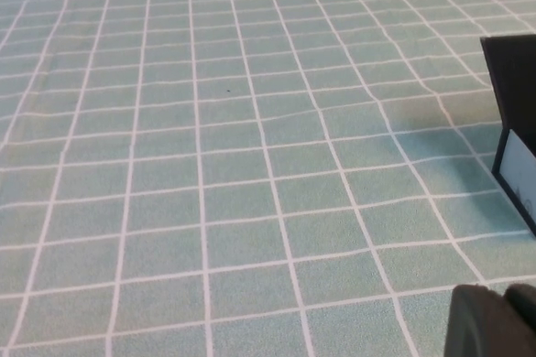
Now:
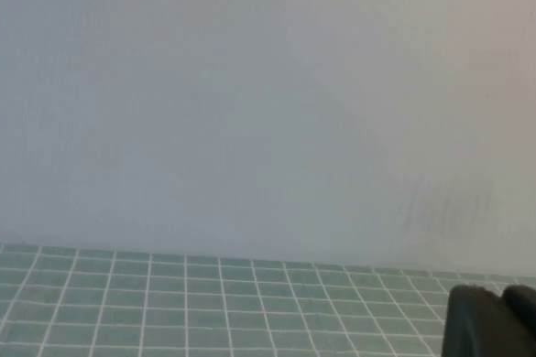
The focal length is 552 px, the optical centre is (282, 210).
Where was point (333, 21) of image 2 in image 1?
out of view
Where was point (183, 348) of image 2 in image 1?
[240, 56]
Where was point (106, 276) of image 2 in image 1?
[144, 7]
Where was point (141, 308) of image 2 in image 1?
[187, 29]
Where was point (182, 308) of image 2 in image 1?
[233, 25]
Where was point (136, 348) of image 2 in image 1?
[189, 62]
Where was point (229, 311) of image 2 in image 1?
[286, 21]
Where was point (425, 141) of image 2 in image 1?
out of view
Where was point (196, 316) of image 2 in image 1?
[250, 29]
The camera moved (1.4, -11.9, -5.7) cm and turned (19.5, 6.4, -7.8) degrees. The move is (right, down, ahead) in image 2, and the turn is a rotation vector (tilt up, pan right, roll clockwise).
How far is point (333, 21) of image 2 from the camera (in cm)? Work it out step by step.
Same point in image 1: out of view, so can't triangulate
Depth ≈ 68.6 cm
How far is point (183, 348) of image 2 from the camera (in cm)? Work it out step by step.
Same point in image 1: (240, 56)
Lens distortion: small
Without the rotation = (240, 56) rotated by (-19.5, -6.4, 7.8) degrees = (188, 238)
Shift in y = 238 − 348 = -110 px
Pixels from centre = 238 − 210 = 28 px
Depth = (focal length × move down − pixels from centre × move ahead) ÷ shift = (552 × (-11.9) − 28 × (-5.7)) ÷ (-110) = (-6568.8 − (-159.6)) ÷ (-110) = -6409.2 ÷ (-110) = 58.3 cm
